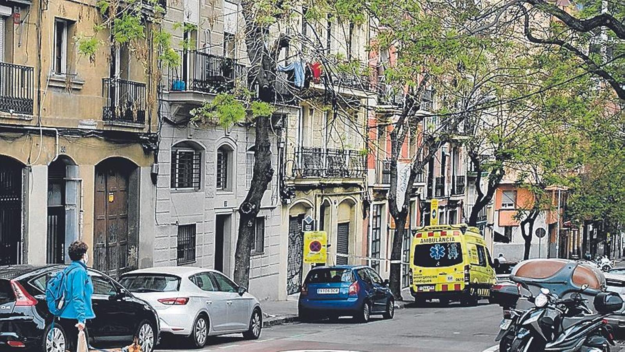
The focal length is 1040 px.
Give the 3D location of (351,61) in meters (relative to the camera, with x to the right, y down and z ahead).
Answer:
(0.90, -2.65, 24.05)

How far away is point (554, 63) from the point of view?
21.6m

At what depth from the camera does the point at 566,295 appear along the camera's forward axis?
1369cm

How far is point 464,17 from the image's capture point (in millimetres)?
18125

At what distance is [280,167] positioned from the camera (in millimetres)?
35281

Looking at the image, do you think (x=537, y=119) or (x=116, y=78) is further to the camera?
(x=537, y=119)

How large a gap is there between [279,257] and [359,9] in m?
18.3

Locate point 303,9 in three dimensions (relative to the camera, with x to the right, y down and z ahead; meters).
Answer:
(-0.20, -3.63, 22.67)

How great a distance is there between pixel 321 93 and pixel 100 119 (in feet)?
40.7

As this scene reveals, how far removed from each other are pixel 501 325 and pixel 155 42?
35.7 ft

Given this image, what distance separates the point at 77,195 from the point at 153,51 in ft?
14.2

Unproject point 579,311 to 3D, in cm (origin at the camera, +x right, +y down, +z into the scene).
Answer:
(335, 170, 1303)

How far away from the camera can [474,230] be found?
122ft

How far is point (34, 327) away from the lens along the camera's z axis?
554 inches

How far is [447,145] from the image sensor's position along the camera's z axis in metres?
54.5

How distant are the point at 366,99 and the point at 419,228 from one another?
23.4 ft

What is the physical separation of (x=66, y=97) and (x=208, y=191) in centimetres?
775

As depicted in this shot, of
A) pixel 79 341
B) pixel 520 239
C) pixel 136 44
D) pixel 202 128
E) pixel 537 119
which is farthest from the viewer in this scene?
pixel 520 239

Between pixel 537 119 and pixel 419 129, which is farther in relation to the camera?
pixel 419 129

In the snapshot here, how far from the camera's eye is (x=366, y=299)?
2755 cm

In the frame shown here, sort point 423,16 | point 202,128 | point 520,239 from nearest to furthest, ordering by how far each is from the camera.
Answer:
1. point 423,16
2. point 202,128
3. point 520,239

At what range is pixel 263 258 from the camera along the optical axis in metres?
34.3

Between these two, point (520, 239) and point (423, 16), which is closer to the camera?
point (423, 16)
